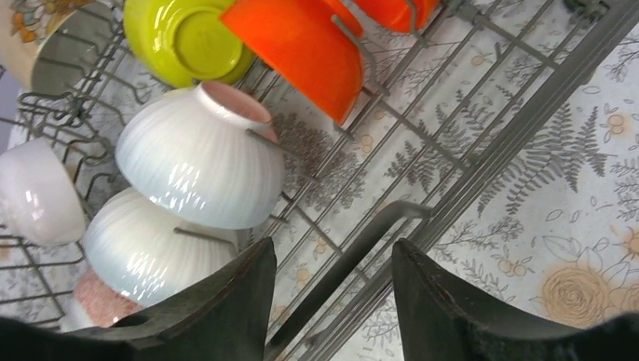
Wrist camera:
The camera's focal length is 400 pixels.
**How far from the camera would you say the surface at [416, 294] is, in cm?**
10.1 cm

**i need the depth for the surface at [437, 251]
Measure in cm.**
31.1 cm

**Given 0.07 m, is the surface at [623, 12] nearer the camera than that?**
no

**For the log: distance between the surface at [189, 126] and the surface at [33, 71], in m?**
0.225 m

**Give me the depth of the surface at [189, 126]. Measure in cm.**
25.0 cm

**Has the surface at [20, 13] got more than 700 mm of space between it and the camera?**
no

